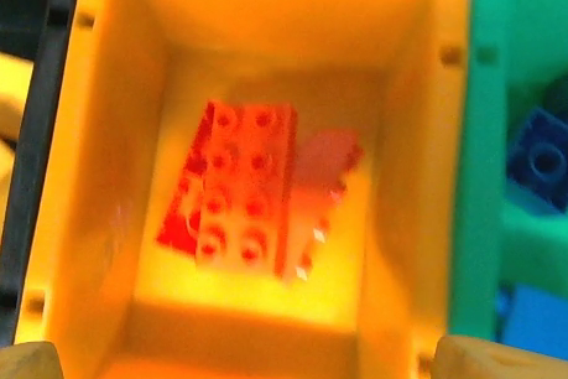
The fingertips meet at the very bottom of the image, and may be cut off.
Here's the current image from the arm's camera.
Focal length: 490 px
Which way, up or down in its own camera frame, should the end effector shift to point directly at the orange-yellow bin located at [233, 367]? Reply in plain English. To line up on the orange-yellow bin located at [233, 367], the camera view shows the gripper should go down.
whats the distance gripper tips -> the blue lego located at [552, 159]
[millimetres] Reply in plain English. Measured at the fingertips, my distance to the blue lego located at [552, 159] is 158 mm.
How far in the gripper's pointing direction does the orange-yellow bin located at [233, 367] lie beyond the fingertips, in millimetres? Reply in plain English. The approach depth from the fingertips to the orange-yellow bin located at [233, 367] is about 83 mm.
